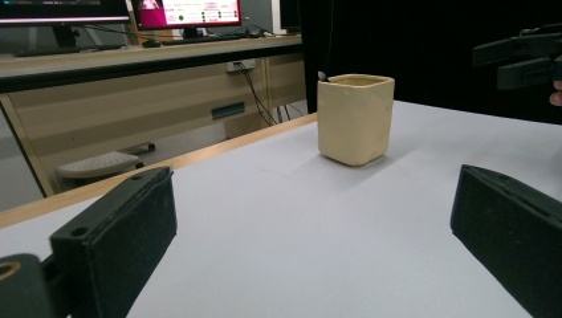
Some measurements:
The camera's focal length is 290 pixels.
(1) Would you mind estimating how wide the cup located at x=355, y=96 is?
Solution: 9.8 cm
